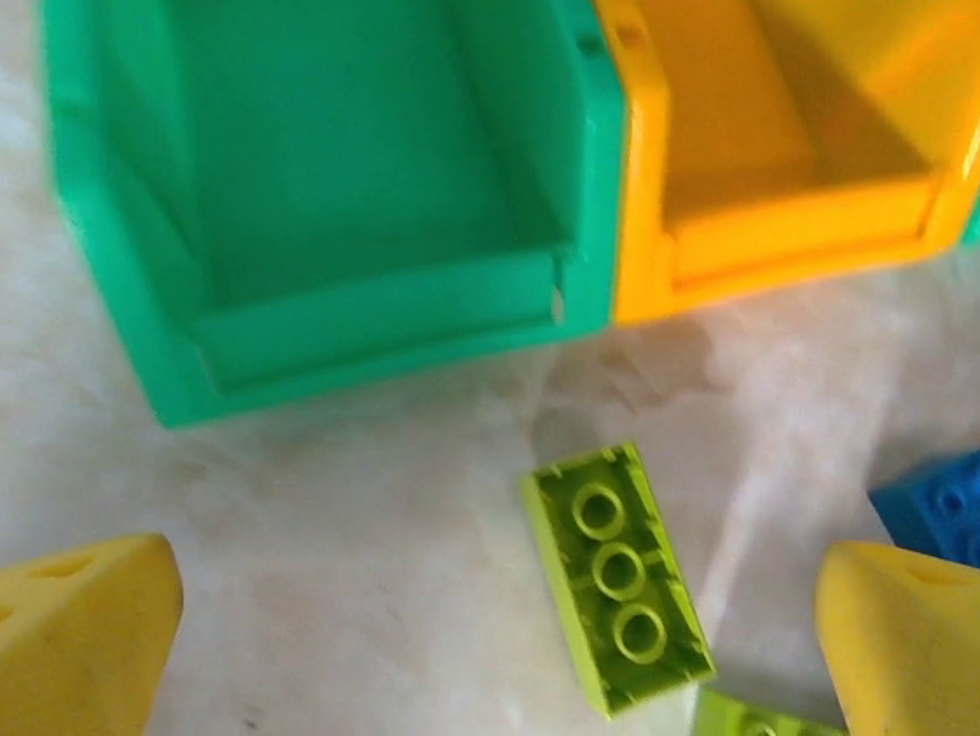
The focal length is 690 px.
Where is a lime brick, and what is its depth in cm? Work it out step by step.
Pixel: (617, 602)
Endpoints: (571, 459), (655, 695)
Size in the image = sqrt((655 - 571)^2 + (695 - 459)^2) = 251 px
True size: about 6.3 cm
Depth = focal length * true size / size in the image = 690 * 6.3 / 251 = 17.3 cm
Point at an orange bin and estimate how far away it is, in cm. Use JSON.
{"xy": [802, 222], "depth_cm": 19.7}
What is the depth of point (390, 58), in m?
0.24
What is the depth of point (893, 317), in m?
0.24
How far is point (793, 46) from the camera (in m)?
0.26
